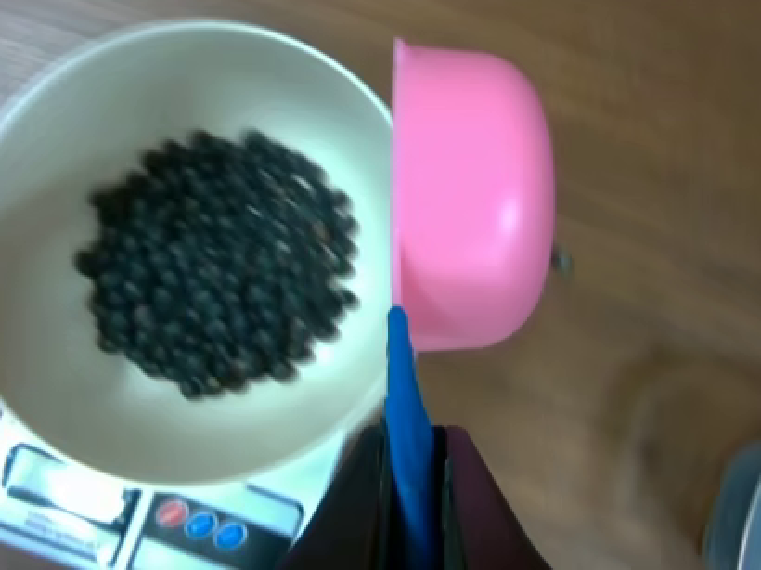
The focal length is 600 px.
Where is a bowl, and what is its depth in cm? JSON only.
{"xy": [169, 78], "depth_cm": 24.2}
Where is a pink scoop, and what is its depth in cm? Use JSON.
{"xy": [474, 168], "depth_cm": 11.7}
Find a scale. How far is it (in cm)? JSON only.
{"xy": [58, 511], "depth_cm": 27.1}
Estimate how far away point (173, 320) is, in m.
0.257
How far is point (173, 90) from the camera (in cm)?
24.7
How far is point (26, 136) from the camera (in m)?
0.220
